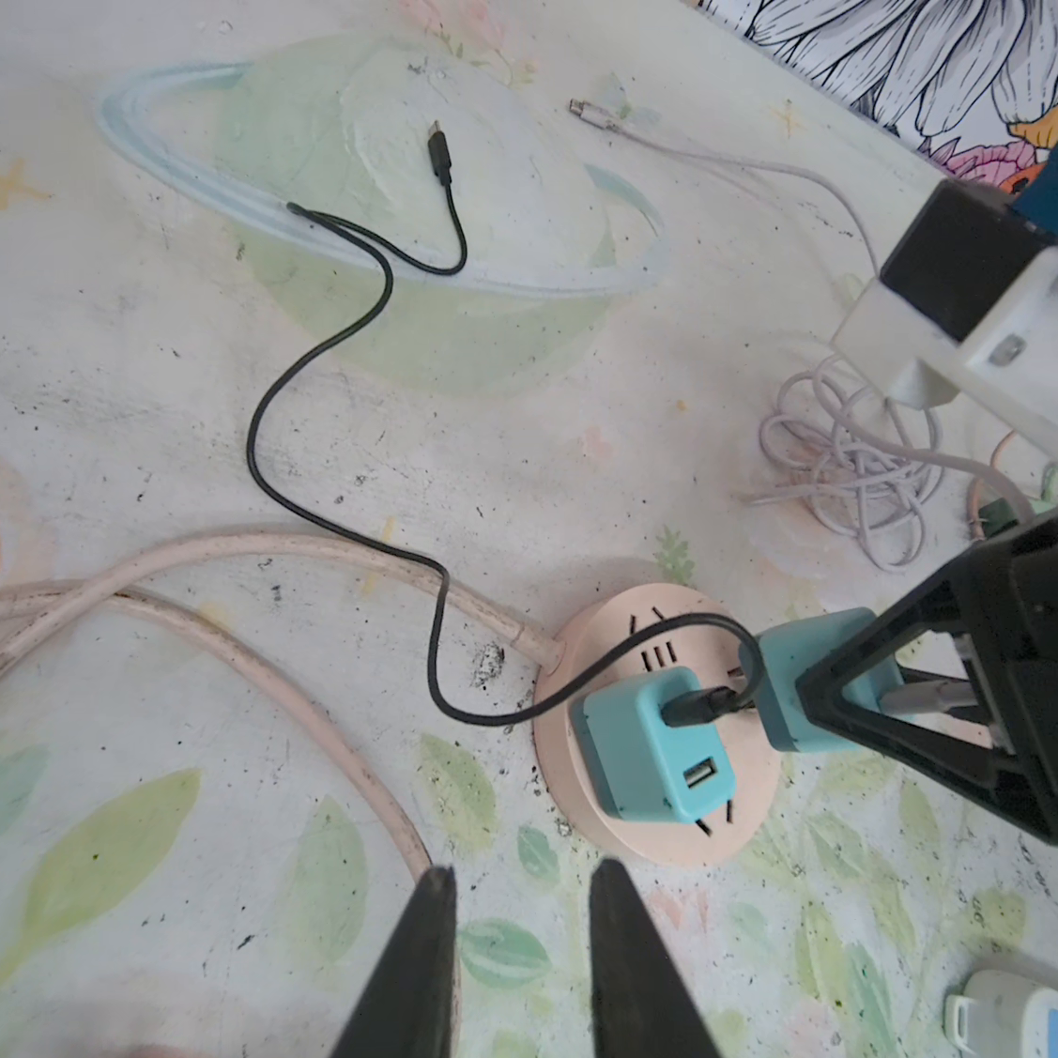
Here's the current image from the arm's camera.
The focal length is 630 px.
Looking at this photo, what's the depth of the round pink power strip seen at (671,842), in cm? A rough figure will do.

approximately 23cm

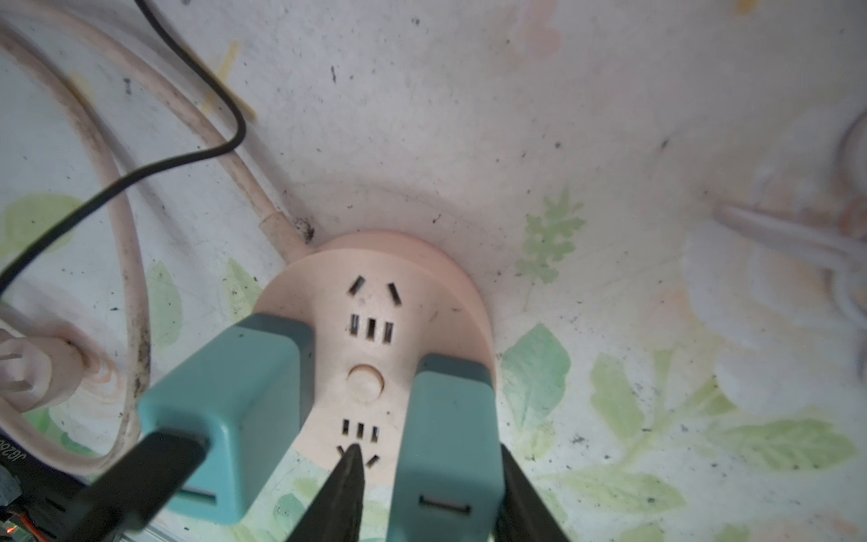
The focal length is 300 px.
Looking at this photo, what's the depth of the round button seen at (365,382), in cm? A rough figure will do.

approximately 11cm

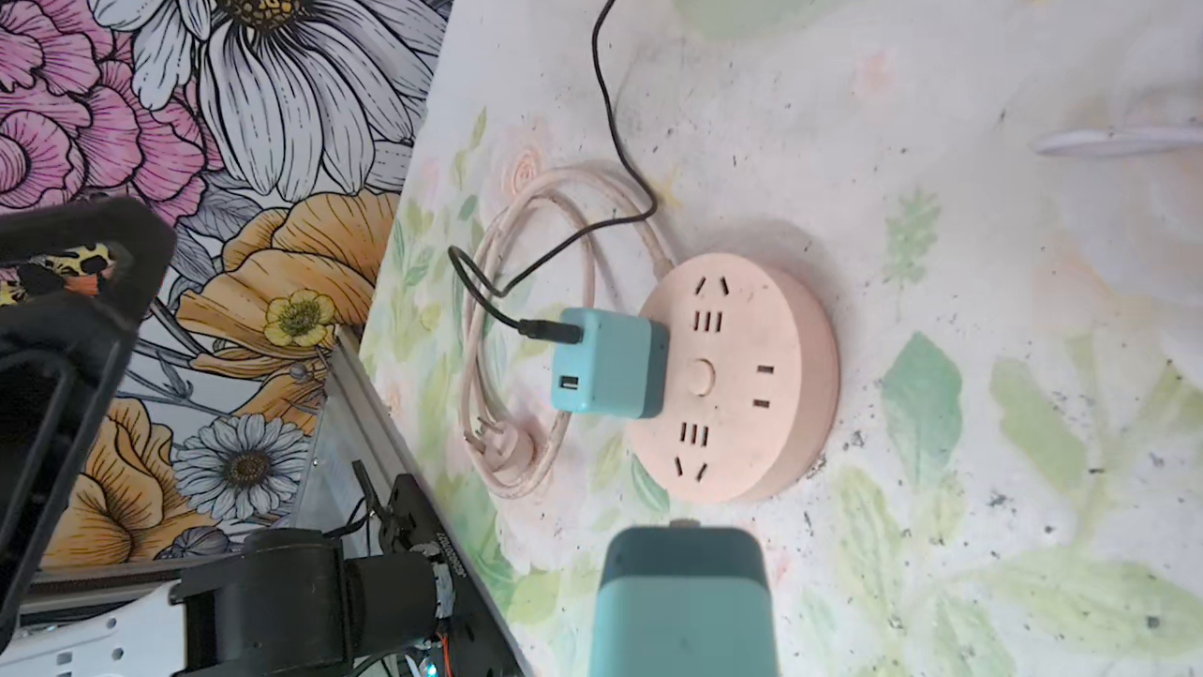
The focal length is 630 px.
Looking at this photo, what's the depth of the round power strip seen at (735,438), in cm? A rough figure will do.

approximately 26cm

